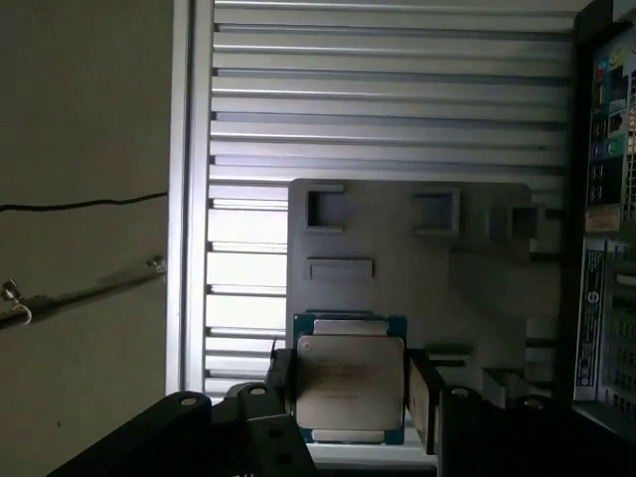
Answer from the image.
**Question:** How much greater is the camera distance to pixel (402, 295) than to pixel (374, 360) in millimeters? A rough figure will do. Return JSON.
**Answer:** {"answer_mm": 199}

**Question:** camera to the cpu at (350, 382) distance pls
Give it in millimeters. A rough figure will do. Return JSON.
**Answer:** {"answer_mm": 156}

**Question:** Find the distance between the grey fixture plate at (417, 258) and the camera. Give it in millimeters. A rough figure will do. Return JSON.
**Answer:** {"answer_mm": 352}

